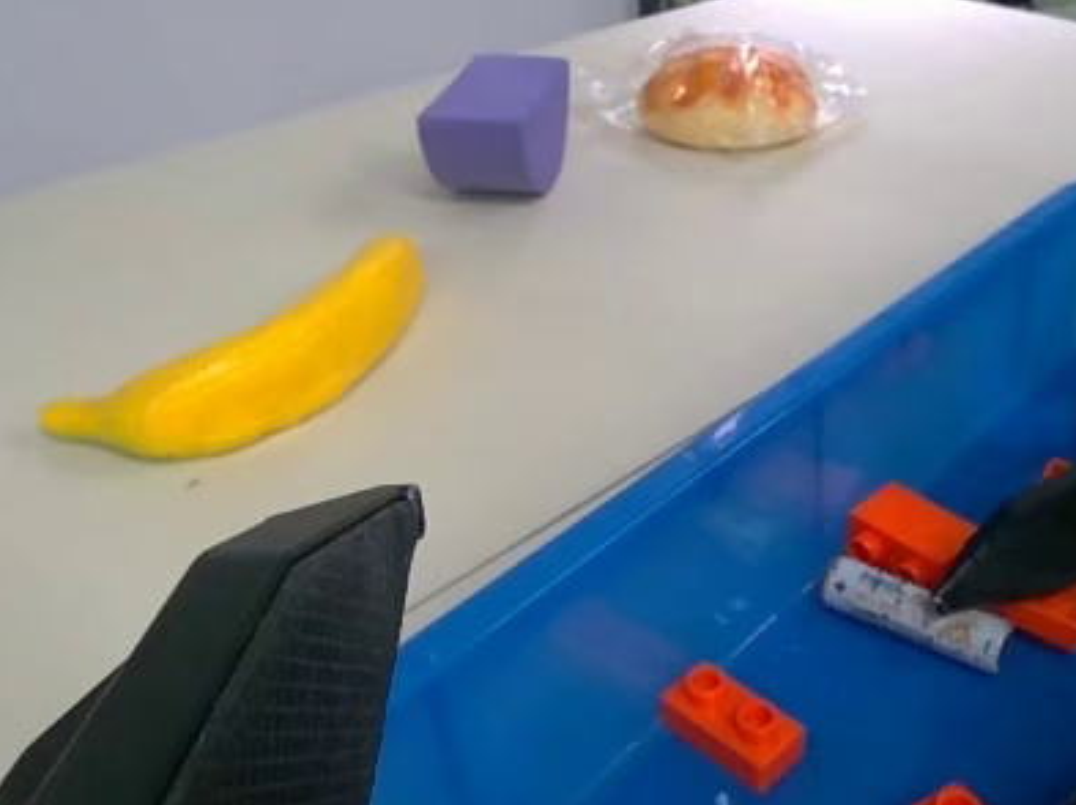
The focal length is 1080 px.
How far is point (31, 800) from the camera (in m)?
0.060
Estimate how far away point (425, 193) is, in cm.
51.5
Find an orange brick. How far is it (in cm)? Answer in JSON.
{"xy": [713, 710], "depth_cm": 23.9}
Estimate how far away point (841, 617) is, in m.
0.274
